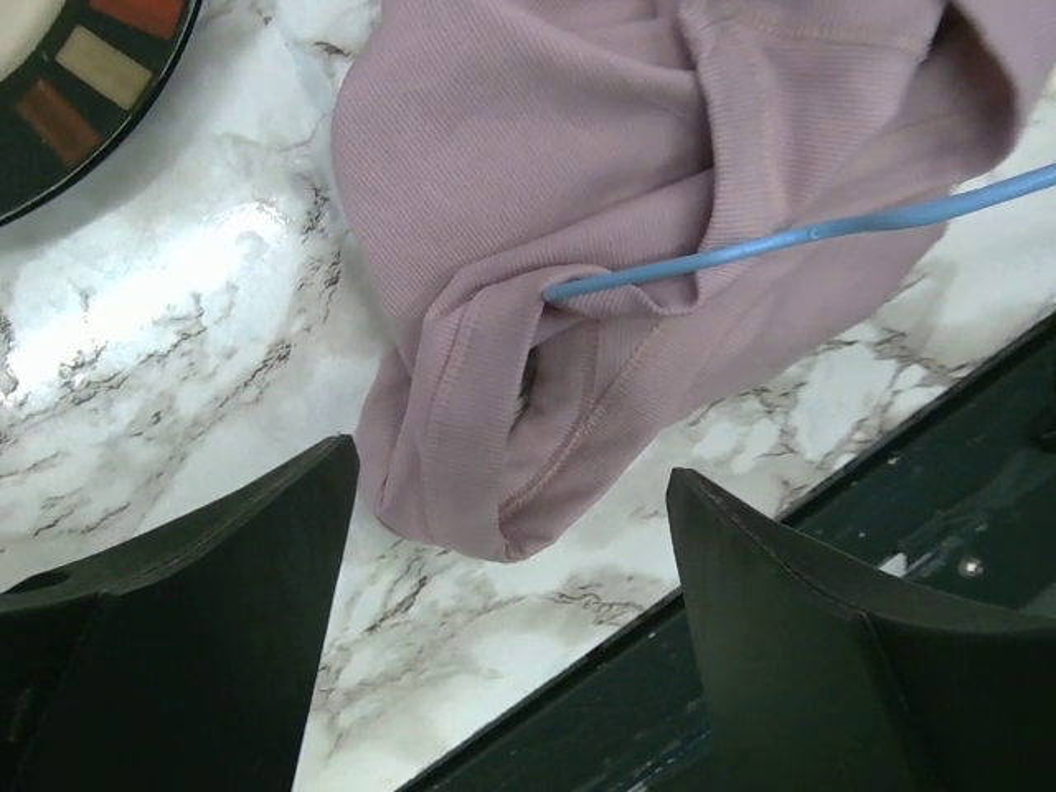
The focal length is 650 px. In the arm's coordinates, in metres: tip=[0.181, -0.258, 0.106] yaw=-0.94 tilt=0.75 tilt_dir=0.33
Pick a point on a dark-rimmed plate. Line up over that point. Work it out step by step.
Dark-rimmed plate: at (104, 58)
Where the gripper would land: (477, 451)
Error right in the picture ~ -0.093 m
Error up in the picture ~ 0.106 m
Picture right, in the arm's axes = (cos(yaw), sin(yaw)) = (cos(-0.94), sin(-0.94)) = (0.590, -0.808)
Picture up, in the arm's axes = (-sin(yaw), cos(yaw)) = (0.808, 0.590)
Move = error right * picture right + error up * picture up = -0.093 * (0.590, -0.808) + 0.106 * (0.808, 0.590) = (0.031, 0.138) m
Target = tip + move = (0.181, -0.258) + (0.031, 0.138) = (0.212, -0.120) m
Distance to move = sqrt(0.031**2 + 0.138**2) = 0.141 m
Already lined up (within 0.02 m)? 0.141 >= 0.02, so no
